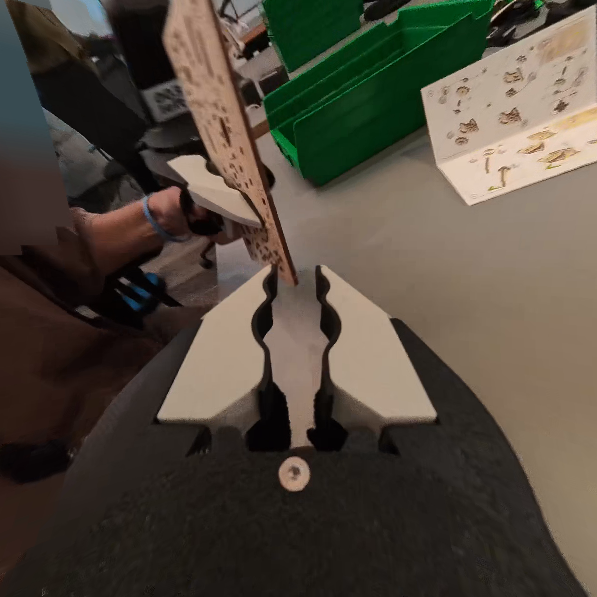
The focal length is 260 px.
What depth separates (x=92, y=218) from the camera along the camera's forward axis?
36.9 centimetres

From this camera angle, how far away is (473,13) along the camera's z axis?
33.5cm

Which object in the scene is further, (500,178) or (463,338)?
(500,178)

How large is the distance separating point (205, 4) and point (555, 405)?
0.285 metres

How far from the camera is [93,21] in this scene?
136.24 inches

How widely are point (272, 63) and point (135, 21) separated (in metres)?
1.265

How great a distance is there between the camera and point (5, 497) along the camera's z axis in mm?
172

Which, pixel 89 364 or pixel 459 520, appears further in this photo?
pixel 89 364

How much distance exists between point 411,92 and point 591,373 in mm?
379

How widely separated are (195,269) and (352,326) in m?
1.749

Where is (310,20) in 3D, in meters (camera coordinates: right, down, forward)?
(0.038, -0.855, 0.789)

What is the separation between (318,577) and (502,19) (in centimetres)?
78.7

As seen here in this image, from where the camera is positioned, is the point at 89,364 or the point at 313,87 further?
the point at 313,87

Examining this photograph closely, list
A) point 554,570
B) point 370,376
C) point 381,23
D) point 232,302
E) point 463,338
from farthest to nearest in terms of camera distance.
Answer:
point 381,23 → point 463,338 → point 232,302 → point 370,376 → point 554,570

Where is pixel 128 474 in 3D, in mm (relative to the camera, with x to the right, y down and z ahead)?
(-34, 36, 54)

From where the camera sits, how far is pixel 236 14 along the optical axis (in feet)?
10.961

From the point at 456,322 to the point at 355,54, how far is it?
0.524m

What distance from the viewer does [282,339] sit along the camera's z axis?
27.5cm

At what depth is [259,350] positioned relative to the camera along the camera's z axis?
0.269 feet

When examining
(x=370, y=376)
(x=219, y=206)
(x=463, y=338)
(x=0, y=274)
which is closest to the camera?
(x=370, y=376)

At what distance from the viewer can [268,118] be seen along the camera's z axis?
491 millimetres

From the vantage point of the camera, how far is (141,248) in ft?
1.259

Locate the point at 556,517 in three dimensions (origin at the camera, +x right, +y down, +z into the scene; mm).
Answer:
(135, 115, 138)
